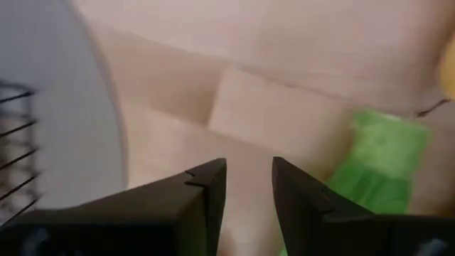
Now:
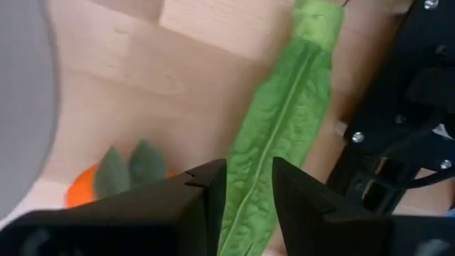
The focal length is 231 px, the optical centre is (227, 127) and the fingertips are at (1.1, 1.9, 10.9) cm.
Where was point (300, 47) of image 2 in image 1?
[359, 172]
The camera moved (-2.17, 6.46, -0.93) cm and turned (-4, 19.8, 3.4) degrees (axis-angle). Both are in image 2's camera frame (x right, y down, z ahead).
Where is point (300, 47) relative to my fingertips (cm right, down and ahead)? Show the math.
Match in image 1: (359, 172)
Lens distortion: small
Corrected for the turn = (359, 172) rotated by (4, -19.8, -3.4) degrees = (268, 146)
Disparity in y = 146 - 47 = 99 px
Pixels from centre = 146 - 127 = 19 px
Depth = (focal length · move down - pixels from centre · move ahead) / disparity = (231 · 6.46 - 19 · (-0.93)) / 99 = (1492.26 - (-17.67)) / 99 = 1509.93 / 99 = 15.3 cm
Right of the camera = (x - centre x) · depth / focal length = (300 - 227) · 15.3 / 231 = 4.8 cm
Down from the camera = (y - centre y) · depth / focal length = (47 - 127) · 15.3 / 231 = -5.3 cm
Offset = (right, down, depth) - fingertips = (4.8, -5.3, 15.3) - (1.1, 1.9, 10.9) = (3.7, -7.2, 4.4) cm
Between the fingers? no
